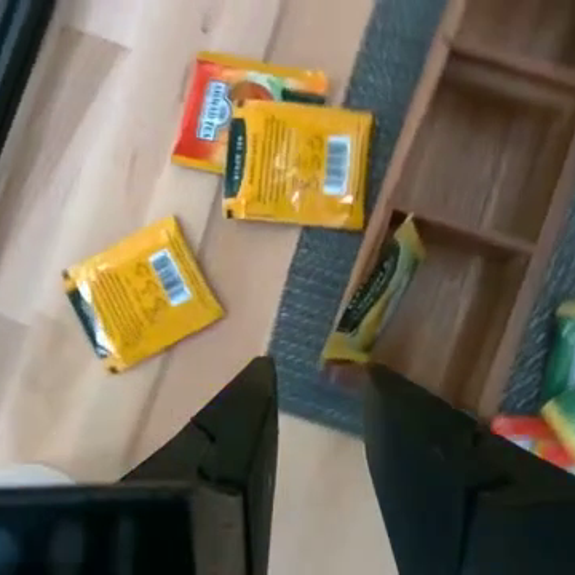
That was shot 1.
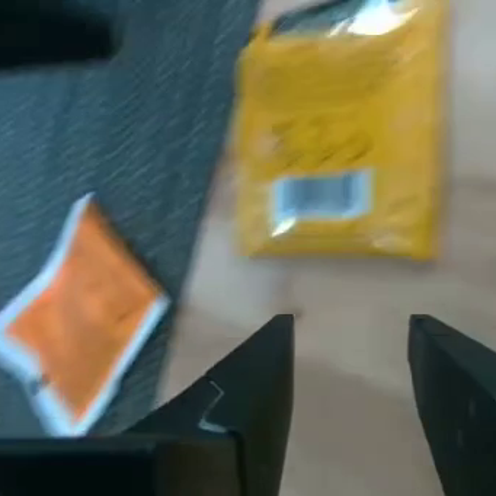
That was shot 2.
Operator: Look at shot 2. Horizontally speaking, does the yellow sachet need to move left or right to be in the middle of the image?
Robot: left
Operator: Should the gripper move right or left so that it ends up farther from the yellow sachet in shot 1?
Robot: right
